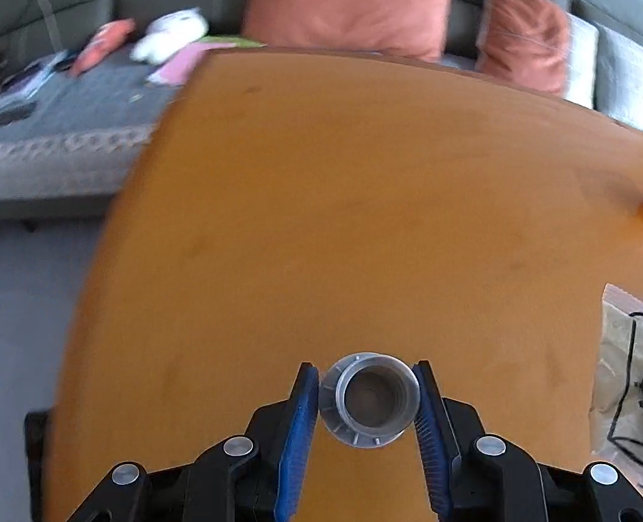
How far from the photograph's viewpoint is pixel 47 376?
79.9 cm

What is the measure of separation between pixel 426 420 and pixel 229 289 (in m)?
0.14

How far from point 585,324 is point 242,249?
22.4 centimetres

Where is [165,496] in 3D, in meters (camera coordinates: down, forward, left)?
(0.049, 0.064, 0.035)

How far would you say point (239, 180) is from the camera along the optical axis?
0.816ft

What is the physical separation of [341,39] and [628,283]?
3.043ft

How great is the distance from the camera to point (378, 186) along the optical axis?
0.25 meters

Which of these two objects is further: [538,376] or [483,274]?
[483,274]

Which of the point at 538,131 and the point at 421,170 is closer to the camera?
the point at 421,170

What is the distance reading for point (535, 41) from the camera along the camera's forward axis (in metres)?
0.82

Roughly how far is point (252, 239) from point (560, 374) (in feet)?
0.66

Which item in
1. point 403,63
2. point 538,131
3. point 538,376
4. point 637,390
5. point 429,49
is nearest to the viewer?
point 637,390

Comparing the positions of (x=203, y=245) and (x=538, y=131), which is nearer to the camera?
(x=203, y=245)

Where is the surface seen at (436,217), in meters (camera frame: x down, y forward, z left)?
(-0.030, 0.241, -0.076)

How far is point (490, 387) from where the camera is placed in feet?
0.58

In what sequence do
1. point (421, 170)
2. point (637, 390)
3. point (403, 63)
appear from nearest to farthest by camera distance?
point (637, 390), point (421, 170), point (403, 63)

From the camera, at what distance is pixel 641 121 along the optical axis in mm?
862

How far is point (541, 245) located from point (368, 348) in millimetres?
152

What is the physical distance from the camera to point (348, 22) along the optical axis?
2.829 ft

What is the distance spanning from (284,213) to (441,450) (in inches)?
7.26

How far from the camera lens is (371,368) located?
0.11 meters

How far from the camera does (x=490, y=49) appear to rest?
870mm

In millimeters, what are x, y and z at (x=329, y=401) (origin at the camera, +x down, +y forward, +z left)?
(42, 107, -2)
